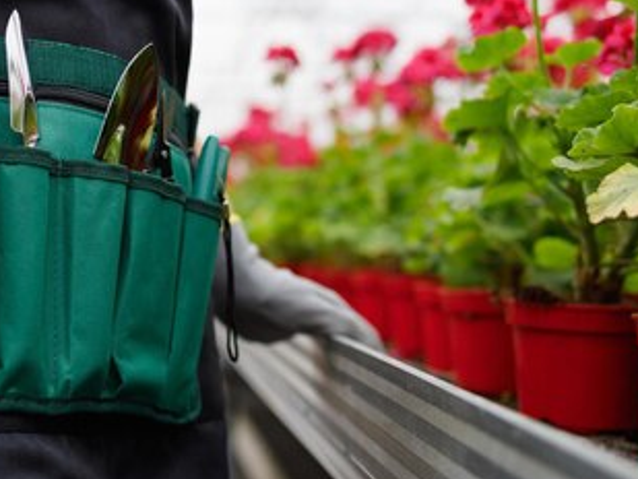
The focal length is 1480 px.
Prompt: I need the depth offset of the potted plant located at (531,149) relative to the red plastic flower pot located at (579,366), please. In millimetres, please.
Response: 186 mm.

Prompt: Kindly provide the distance between the red plastic flower pot located at (579,366) and the green fabric tool pouch located at (42,271). In millimetres, please.
Response: 485 mm.

Prompt: Say which is more distant from the camera: the metal hand trowel located at (19,83) or the spot at (595,254).
Response: The spot at (595,254).

Prompt: quick q: the green fabric tool pouch under 1600 mm from the cam?
Response: Yes.

Prompt: What depth does the camera see the spot at (21,391) at in millimetres?
Response: 979 mm.

Prompt: Now find how far the potted plant located at (531,149) is from the spot at (34,418). In millimetres, please.
Response: 625 mm.

